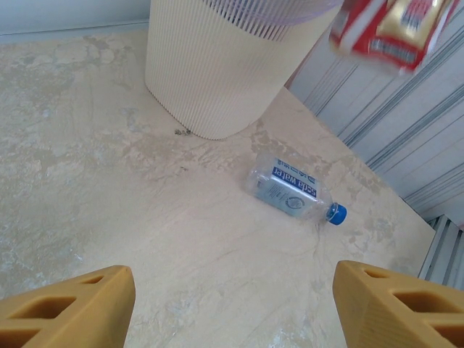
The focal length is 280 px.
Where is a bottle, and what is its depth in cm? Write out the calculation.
Pixel: (274, 181)
Edges: (252, 169), (344, 220)
Size in pixels = sqrt((344 - 252)^2 + (220 - 169)^2) = 105 px
True size ≈ 16.2 cm
Depth = focal length * true size / size in pixels = 280 * 16.2 / 105 = 43.2 cm
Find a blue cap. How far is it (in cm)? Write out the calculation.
Pixel: (336, 217)
Edges: (332, 223), (341, 205)
Size in pixels = sqrt((341 - 332)^2 + (223 - 205)^2) = 20 px
True size ≈ 3.2 cm
Depth = focal length * true size / size in pixels = 280 * 3.2 / 20 = 44.8 cm
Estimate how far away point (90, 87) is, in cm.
45.0
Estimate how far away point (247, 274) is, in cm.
36.8
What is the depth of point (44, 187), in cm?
33.6
